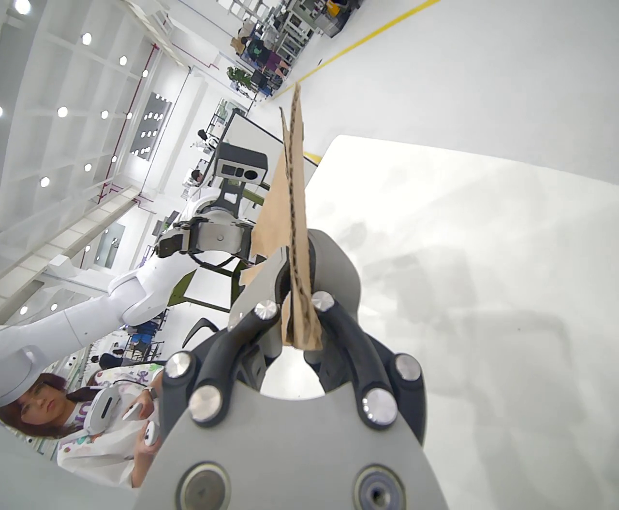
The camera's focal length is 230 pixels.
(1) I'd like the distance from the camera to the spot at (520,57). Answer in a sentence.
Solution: The spot at (520,57) sits 0.796 m from the camera.
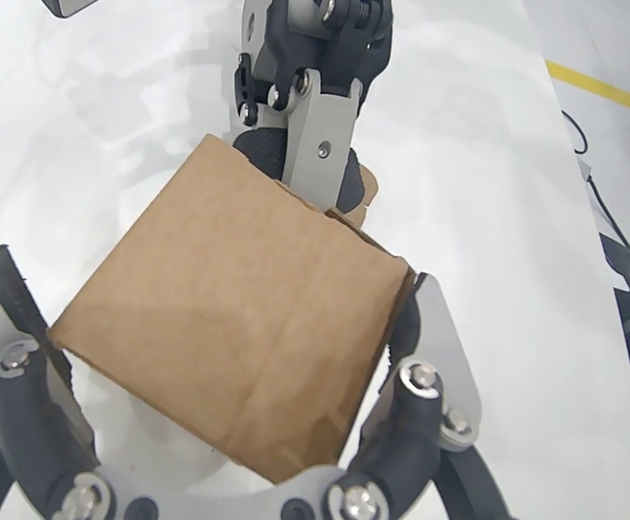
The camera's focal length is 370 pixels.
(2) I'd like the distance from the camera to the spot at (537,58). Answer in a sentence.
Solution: The spot at (537,58) sits 0.411 m from the camera.
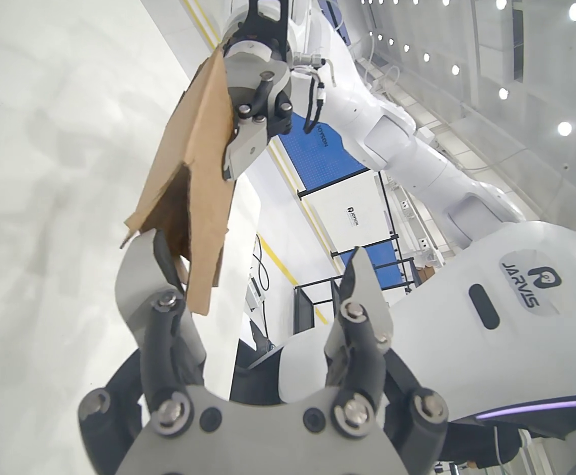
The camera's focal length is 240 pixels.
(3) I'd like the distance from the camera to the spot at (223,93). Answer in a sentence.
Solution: The spot at (223,93) sits 0.144 m from the camera.
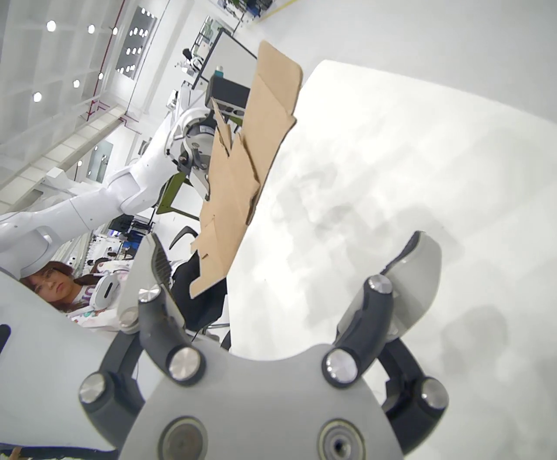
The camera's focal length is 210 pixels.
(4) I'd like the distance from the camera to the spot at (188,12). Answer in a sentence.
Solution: The spot at (188,12) sits 3.892 m from the camera.
